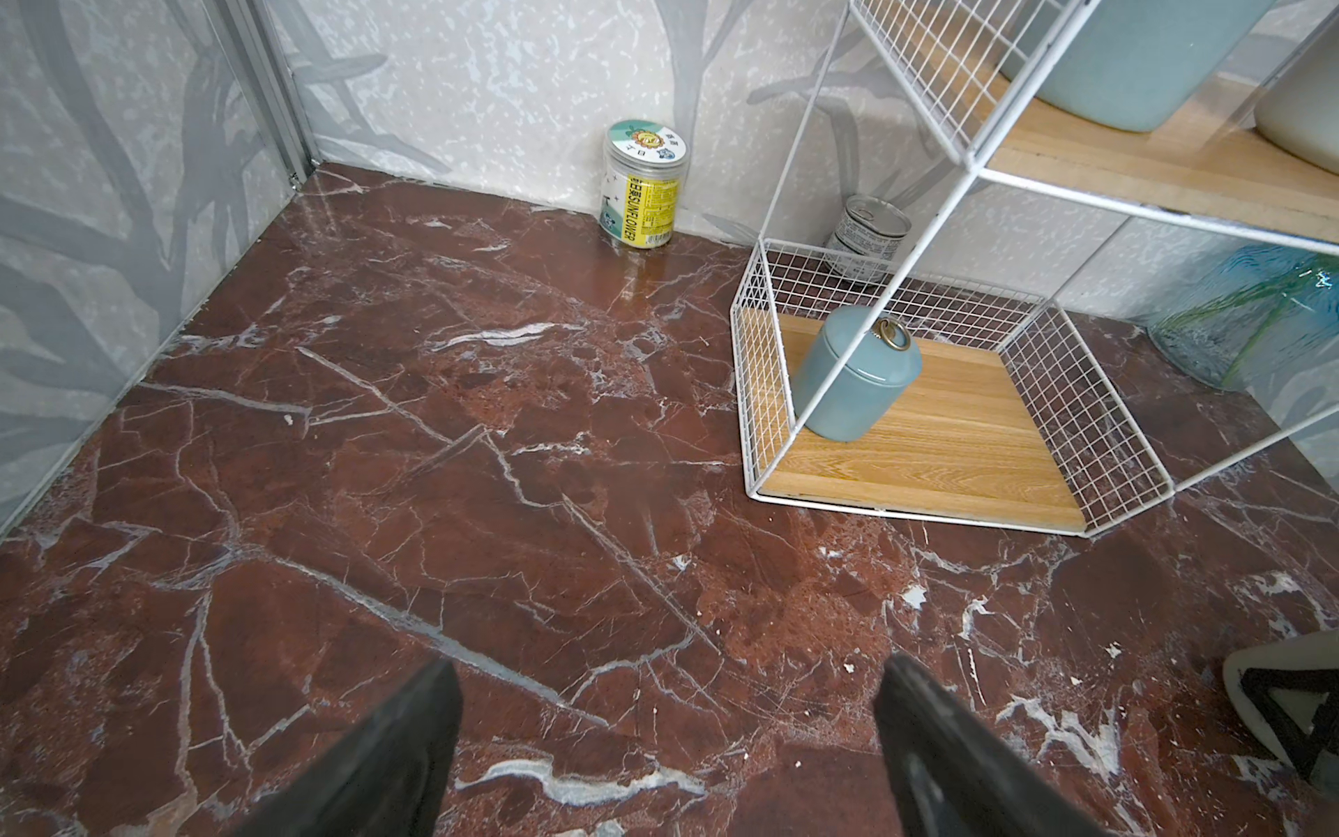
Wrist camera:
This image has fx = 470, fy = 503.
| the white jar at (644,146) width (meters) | 0.07 |
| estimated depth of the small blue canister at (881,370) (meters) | 0.33 |
